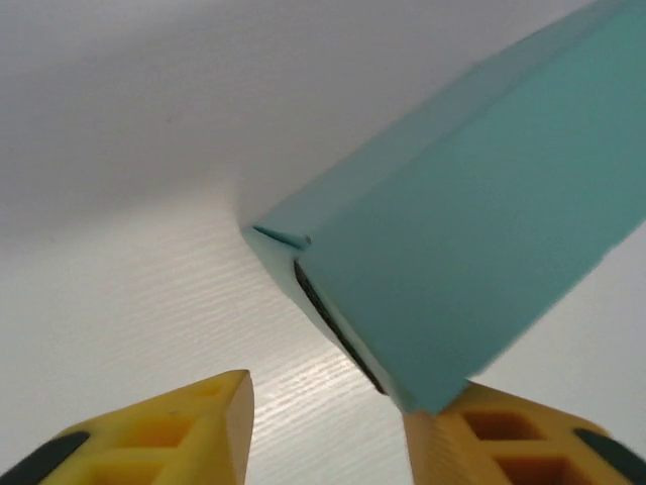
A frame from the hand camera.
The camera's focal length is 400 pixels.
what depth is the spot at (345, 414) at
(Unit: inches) 7.8
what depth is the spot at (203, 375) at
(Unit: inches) 6.9
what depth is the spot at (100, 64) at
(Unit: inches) 6.0
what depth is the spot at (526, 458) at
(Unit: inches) 2.3
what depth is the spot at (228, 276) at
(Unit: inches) 6.9
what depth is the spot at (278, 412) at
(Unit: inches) 7.3
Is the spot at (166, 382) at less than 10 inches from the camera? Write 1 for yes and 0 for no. 1
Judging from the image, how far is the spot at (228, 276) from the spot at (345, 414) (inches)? 3.6
